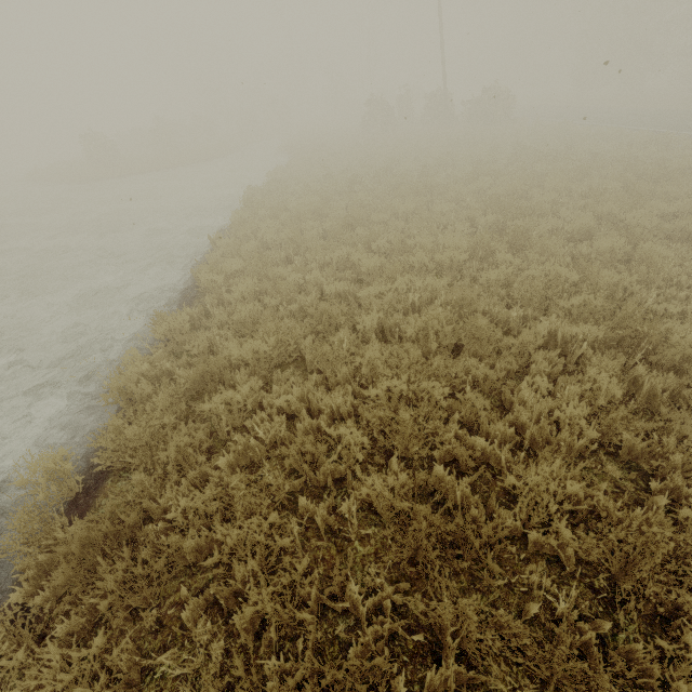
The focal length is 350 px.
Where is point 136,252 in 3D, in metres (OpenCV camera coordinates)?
(-6.69, -2.99, 11.07)

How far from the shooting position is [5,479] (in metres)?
4.34

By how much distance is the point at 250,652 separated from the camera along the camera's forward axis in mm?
2639

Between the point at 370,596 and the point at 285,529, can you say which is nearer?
the point at 370,596

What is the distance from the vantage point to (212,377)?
4.85 meters

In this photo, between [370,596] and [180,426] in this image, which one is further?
[180,426]

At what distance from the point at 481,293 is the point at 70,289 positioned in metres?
10.1

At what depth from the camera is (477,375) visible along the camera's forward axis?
175 inches

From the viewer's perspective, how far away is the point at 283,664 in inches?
94.9

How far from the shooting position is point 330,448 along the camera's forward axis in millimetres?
3908

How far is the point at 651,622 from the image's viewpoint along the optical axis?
2.57 meters

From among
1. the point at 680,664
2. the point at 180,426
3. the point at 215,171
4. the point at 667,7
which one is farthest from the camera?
the point at 667,7

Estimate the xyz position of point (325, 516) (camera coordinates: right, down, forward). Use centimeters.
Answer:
(-19, 159, 323)

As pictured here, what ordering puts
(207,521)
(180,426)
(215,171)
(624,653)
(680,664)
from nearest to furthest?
1. (680,664)
2. (624,653)
3. (207,521)
4. (180,426)
5. (215,171)

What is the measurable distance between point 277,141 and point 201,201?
79.0ft

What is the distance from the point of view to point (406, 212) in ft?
33.6

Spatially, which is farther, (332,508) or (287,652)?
(332,508)

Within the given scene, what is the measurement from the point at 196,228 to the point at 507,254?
1080 centimetres

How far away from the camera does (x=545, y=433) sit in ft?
11.9

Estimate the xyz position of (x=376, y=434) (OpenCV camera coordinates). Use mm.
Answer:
(356, 1018, 3998)

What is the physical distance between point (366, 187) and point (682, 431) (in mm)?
11639
